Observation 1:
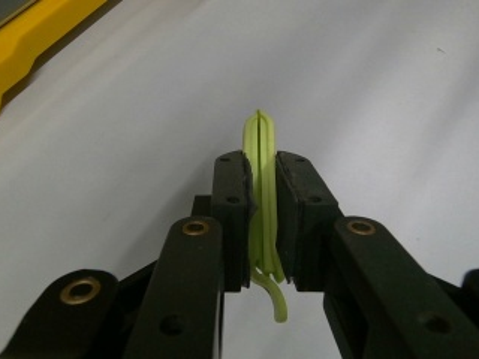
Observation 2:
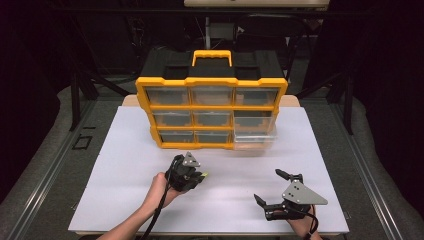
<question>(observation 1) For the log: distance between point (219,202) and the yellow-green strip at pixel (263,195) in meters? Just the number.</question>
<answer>0.021</answer>
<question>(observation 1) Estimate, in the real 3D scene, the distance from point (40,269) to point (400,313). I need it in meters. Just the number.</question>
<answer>0.144</answer>
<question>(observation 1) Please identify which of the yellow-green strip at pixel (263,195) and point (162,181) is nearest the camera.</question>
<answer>yellow-green strip at pixel (263,195)</answer>
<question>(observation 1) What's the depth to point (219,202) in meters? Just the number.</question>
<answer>0.079</answer>
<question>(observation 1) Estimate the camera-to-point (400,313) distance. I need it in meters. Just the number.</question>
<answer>0.050</answer>
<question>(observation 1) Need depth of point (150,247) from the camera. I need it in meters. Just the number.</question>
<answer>0.145</answer>
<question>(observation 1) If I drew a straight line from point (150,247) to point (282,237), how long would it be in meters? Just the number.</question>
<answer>0.076</answer>
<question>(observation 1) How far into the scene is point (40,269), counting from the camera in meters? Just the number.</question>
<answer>0.140</answer>
